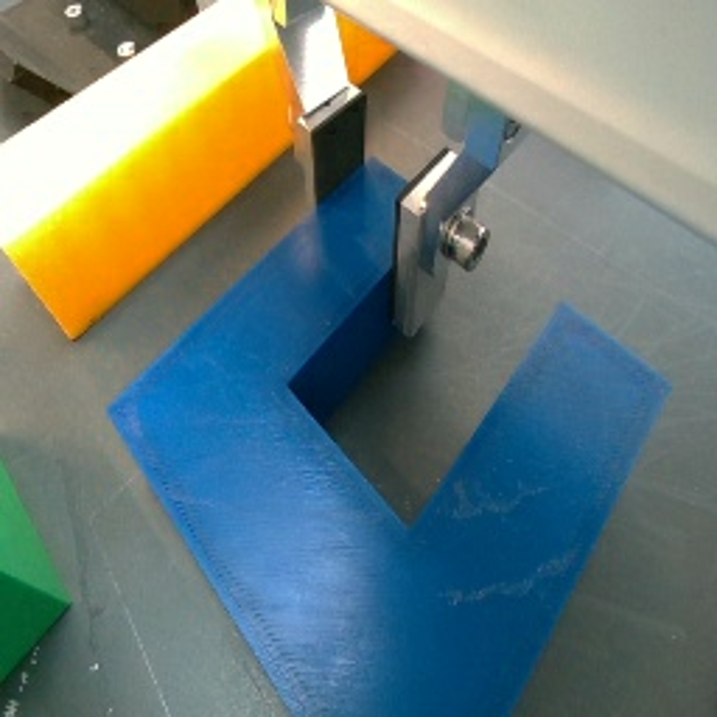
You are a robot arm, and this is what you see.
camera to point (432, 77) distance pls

That's 0.217 metres.

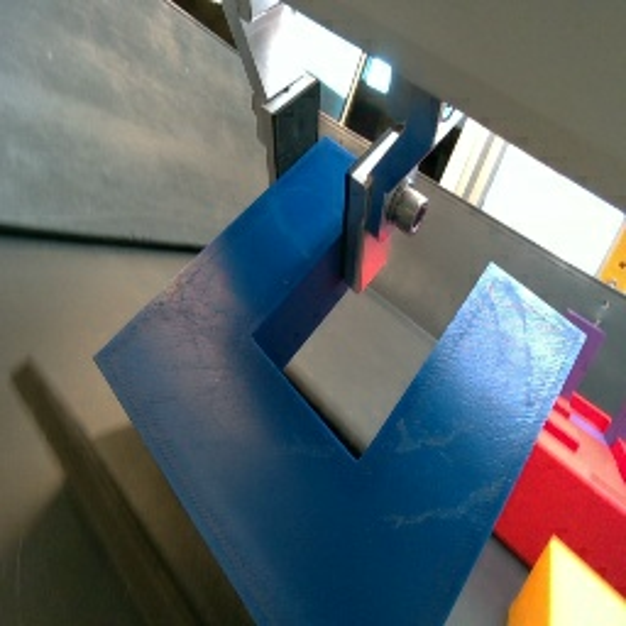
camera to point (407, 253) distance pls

That's 0.564 metres.

